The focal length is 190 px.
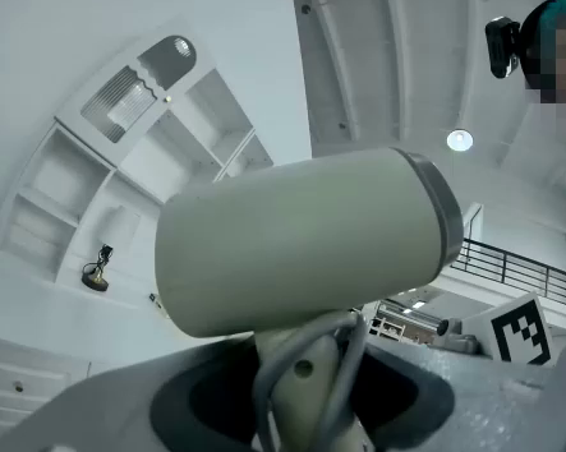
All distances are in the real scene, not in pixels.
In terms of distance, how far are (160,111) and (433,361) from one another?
0.96 metres

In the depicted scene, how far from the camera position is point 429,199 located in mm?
75

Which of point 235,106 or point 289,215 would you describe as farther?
point 235,106

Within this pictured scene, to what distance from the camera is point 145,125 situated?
62.4 cm

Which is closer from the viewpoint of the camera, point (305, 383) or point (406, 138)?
point (305, 383)

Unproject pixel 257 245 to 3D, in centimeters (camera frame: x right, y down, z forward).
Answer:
(-1.0, 0.8, 7.6)

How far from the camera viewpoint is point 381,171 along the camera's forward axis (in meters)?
0.08

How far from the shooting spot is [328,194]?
0.261 ft

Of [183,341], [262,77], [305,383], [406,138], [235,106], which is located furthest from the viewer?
[406,138]

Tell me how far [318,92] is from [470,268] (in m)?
5.95

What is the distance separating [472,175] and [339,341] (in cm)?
614.7

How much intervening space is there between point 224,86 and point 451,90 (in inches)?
195.69

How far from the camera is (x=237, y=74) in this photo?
1.11 m

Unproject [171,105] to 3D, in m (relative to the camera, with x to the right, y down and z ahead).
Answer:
(-0.461, -0.502, 0.682)

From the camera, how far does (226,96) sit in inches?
36.35

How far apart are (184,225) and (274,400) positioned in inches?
3.81

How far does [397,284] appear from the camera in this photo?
8.0 centimetres

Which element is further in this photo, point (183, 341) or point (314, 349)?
point (183, 341)

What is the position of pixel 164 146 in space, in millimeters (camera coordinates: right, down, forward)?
(-629, -428, 915)

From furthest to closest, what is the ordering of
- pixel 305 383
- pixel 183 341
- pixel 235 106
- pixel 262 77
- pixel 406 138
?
1. pixel 406 138
2. pixel 262 77
3. pixel 235 106
4. pixel 183 341
5. pixel 305 383

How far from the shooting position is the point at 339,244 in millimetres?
74

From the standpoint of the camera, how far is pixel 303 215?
0.08 metres

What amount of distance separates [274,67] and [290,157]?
800 millimetres
